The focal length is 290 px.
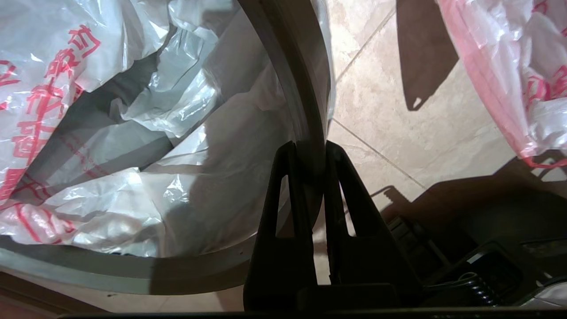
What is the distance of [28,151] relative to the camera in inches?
6.98

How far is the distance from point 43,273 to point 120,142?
0.359 ft

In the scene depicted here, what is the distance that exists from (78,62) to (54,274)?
14.3 cm

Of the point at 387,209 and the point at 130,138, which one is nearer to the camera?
the point at 130,138

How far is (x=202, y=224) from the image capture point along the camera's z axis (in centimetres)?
22.1

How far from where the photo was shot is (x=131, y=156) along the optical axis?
0.247 m

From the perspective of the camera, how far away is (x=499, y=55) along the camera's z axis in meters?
0.275

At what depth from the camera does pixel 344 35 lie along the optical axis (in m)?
0.437

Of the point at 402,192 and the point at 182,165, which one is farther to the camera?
the point at 402,192

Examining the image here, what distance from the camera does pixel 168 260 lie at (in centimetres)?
21.3

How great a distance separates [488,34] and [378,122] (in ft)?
0.729

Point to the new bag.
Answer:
[88,110]

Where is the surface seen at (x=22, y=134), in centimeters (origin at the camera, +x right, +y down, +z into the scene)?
(-15.9, -1.7, 17.4)

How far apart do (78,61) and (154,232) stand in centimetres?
12.7

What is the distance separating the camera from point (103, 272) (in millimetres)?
197

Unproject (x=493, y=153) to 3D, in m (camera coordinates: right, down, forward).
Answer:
(0.383, -0.015, 0.518)

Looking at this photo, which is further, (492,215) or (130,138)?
(492,215)

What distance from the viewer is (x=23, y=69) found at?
6.67 inches
